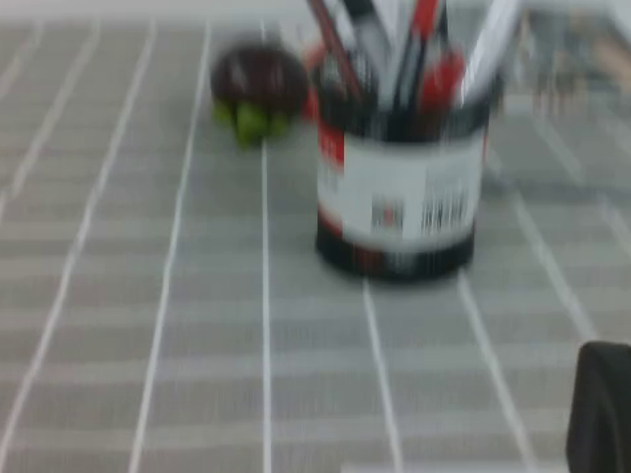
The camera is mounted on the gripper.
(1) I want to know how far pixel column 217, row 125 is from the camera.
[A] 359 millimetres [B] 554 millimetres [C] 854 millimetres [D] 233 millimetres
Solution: [B] 554 millimetres
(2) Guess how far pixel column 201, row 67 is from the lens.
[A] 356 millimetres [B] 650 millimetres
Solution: [B] 650 millimetres
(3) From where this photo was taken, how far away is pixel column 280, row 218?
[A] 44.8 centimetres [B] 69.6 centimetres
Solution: [A] 44.8 centimetres
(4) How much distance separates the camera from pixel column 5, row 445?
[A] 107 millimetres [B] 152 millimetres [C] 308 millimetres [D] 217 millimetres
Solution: [C] 308 millimetres
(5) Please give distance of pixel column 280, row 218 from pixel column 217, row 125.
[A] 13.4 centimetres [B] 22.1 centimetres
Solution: [A] 13.4 centimetres
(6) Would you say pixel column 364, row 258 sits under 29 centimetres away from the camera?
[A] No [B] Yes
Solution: [A] No
